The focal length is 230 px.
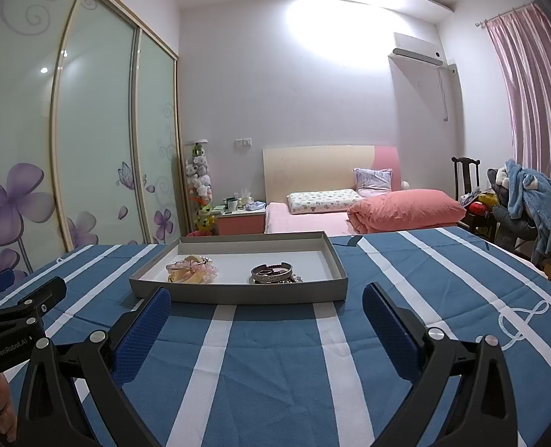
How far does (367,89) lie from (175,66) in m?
2.15

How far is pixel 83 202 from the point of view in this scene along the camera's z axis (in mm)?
930

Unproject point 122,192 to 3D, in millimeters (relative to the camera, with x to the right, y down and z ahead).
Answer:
(-1034, -209, 1310)

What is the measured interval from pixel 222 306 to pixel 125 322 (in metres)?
0.24

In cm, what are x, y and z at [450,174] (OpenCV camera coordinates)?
(226.5, -61.5, 231.6)

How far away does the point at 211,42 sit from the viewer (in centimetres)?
195.5

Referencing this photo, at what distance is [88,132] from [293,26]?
2.36 meters

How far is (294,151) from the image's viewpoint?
7.345 feet

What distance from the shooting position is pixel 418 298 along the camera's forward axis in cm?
27.0

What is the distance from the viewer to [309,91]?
213.0cm

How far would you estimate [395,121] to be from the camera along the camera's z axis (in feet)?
7.18

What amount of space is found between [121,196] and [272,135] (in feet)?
5.12

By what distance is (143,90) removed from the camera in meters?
1.44

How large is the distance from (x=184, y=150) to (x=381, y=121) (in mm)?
2149

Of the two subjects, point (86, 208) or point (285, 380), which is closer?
point (285, 380)

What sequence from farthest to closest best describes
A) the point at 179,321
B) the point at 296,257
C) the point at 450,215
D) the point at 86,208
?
the point at 450,215
the point at 86,208
the point at 296,257
the point at 179,321

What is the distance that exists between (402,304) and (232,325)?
22.3cm

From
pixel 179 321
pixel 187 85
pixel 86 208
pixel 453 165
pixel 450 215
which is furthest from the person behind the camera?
pixel 453 165

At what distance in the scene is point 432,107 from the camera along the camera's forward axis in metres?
2.13

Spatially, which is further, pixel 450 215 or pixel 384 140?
pixel 384 140

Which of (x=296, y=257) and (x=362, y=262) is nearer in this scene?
(x=362, y=262)

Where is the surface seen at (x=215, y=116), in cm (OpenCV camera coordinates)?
(-62.1, -112.6, 218.7)

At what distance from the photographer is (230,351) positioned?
0.22 meters
